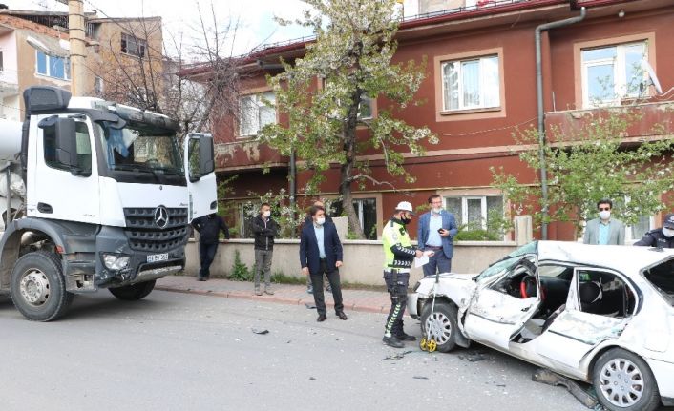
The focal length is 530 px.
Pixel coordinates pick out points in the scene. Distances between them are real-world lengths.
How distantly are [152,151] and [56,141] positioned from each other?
1.41 metres

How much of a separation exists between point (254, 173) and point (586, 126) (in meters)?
9.46

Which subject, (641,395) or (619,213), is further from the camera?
(619,213)

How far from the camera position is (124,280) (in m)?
7.86

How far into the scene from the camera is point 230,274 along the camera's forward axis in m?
12.4

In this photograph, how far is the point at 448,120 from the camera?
1329 cm

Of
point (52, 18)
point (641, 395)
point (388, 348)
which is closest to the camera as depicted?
point (641, 395)

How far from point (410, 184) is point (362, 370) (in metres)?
8.36

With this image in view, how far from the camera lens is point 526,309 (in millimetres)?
5398

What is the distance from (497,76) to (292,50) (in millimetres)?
5509

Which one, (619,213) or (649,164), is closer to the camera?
(619,213)

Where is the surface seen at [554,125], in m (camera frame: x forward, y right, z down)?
(11.90, 4.91, -1.81)

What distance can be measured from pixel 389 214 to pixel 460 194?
1.93 metres

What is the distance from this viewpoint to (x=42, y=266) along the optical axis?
26.6 feet

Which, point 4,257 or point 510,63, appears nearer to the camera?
point 4,257

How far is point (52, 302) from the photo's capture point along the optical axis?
8016mm

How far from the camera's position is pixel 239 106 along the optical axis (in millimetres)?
14742

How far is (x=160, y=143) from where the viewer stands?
28.5 ft

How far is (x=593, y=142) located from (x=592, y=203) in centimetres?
110

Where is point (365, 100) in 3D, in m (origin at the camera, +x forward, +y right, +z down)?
(14.03, 0.75, -2.80)

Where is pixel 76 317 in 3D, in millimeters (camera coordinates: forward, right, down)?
(8555, -4225, 1814)

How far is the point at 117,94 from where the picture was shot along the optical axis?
1417cm

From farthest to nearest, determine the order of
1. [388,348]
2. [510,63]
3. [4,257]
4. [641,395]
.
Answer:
1. [510,63]
2. [4,257]
3. [388,348]
4. [641,395]
